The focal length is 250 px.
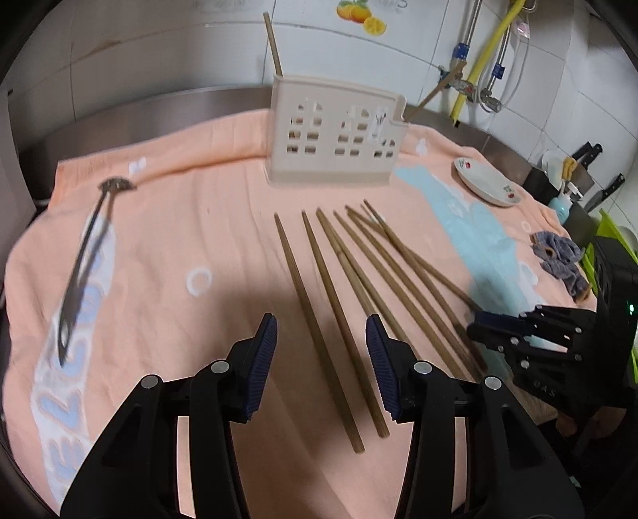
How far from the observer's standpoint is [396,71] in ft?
1.164

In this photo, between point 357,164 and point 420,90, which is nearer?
point 357,164

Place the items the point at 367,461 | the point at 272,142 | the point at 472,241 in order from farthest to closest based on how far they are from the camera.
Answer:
the point at 472,241, the point at 272,142, the point at 367,461

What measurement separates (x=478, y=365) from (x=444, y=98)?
54.9 centimetres

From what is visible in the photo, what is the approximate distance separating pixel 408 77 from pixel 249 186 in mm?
387

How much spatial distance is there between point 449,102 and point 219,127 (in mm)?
508

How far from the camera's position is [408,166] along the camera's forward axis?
45.1cm

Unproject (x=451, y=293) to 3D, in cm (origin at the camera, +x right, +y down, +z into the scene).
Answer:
(14.1, 3.8, 23.7)

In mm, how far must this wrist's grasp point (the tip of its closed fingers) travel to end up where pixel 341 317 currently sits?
69

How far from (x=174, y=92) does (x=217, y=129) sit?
3.73 inches

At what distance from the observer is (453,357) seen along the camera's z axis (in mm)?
185

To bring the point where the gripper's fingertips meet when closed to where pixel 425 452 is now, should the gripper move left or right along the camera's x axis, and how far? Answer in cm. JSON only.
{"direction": "right", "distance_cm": 2.5}

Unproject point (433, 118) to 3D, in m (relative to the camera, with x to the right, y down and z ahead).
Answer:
(0.249, -0.310, 0.441)

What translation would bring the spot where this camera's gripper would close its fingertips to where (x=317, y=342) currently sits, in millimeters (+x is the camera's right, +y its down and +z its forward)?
(-2, 29, 48)

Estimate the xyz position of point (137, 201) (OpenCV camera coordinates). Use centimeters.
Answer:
(-22.7, -7.0, 23.5)

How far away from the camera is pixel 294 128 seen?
0.257 meters

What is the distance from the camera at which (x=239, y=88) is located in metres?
0.279

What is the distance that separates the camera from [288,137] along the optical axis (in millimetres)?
265

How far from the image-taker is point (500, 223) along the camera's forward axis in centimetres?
37.6

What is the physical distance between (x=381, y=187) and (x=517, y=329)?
0.277 meters

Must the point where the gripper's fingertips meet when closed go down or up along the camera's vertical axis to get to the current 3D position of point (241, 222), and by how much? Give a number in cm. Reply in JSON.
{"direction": "up", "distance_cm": 7.2}

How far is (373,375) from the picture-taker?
167mm

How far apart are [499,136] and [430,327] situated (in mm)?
680

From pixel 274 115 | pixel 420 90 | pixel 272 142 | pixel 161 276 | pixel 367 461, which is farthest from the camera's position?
pixel 420 90

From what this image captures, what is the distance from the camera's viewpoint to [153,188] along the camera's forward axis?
0.840ft

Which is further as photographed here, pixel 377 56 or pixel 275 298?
pixel 377 56

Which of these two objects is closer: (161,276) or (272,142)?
(161,276)
